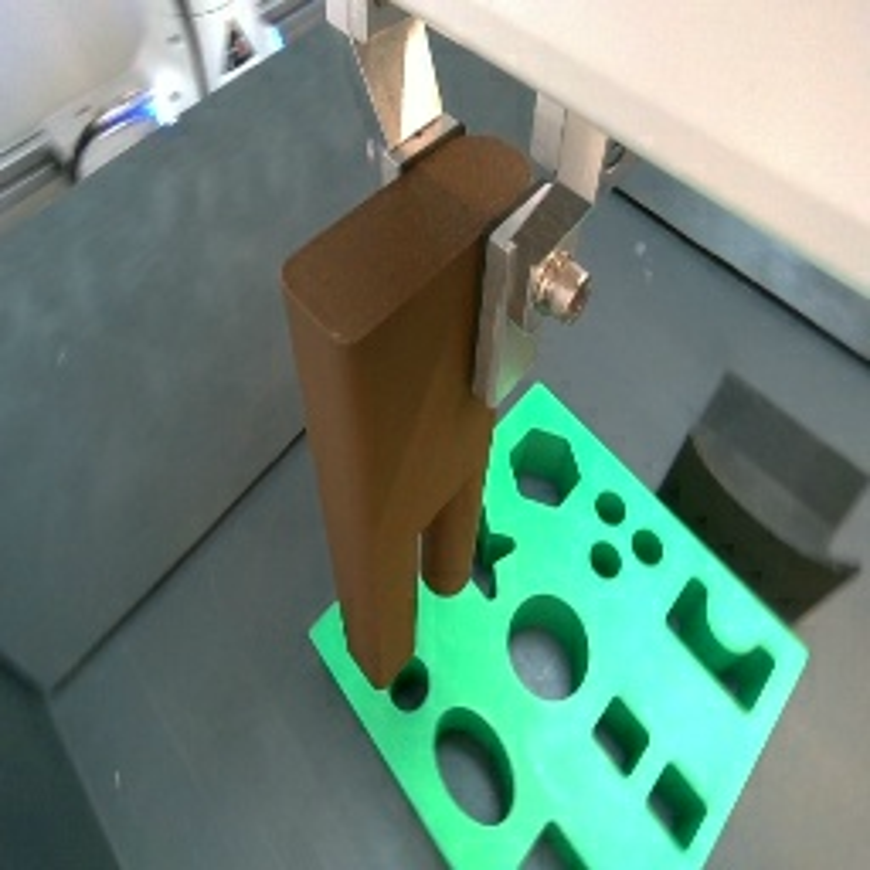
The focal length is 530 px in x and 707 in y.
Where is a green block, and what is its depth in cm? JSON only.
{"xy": [674, 674], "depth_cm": 33.3}
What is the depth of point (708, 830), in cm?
29.7
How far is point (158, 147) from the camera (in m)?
0.390
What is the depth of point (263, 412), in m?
0.448
